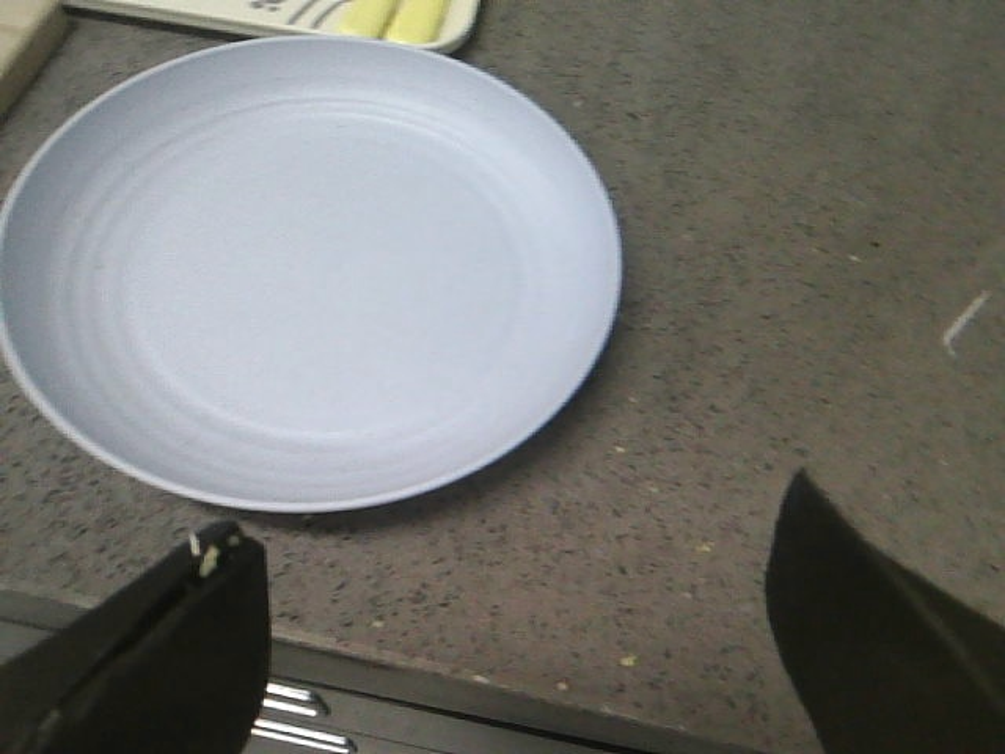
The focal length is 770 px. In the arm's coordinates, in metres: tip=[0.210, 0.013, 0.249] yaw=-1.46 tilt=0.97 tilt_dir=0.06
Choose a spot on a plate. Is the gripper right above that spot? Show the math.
Plate: at (311, 267)
Spot straight below the gripper: (486, 735)
Error right in the picture: about -0.072 m
Error up in the picture: about 0.171 m
Picture right, in the arm's axes = (cos(yaw), sin(yaw)) = (cos(-1.46), sin(-1.46)) = (0.111, -0.994)
Picture up, in the arm's axes = (-sin(yaw), cos(yaw)) = (0.994, 0.111)
Move = error right * picture right + error up * picture up = -0.072 * (0.111, -0.994) + 0.171 * (0.994, 0.111) = (0.162, 0.091) m
Goal = tip + move = (0.210, 0.013) + (0.162, 0.091) = (0.372, 0.104) m
Length of the move = sqrt(0.162^2 + 0.091^2) = 0.186 m
Lined up (within 0.02 m)? 0.186 >= 0.02, so no
